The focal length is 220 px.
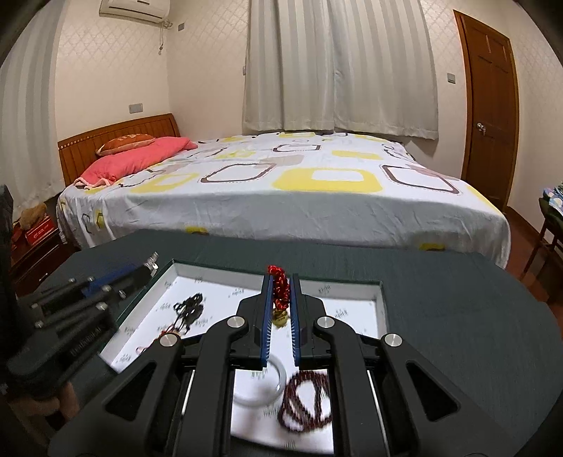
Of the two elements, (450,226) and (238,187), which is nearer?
(450,226)

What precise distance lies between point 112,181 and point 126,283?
3.667ft

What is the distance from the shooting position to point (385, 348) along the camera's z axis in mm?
60

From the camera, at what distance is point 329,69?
1330 millimetres

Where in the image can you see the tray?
(352, 291)

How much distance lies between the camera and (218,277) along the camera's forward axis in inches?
12.71

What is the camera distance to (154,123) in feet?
5.47

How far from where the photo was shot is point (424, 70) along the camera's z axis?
1114 millimetres

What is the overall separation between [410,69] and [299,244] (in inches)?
69.86

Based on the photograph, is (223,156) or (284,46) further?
(284,46)

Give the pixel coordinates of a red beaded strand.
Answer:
[280, 287]

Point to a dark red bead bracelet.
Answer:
(305, 404)

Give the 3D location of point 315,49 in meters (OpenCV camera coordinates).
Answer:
(0.268, -1.421, 1.286)

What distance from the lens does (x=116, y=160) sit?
97.8 cm

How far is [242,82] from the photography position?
1621 mm

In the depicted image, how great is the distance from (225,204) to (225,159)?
48.9cm

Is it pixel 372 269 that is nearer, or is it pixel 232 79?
pixel 372 269

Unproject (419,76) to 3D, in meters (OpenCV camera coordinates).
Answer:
(1.111, -1.209, 1.160)

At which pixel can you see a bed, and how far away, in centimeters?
(282, 196), 46.8 centimeters

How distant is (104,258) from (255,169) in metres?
0.54

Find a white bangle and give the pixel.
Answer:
(282, 379)

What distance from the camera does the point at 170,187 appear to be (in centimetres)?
62.8

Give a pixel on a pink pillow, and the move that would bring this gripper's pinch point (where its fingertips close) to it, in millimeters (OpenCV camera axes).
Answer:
[141,157], offset (-879, -470, 977)
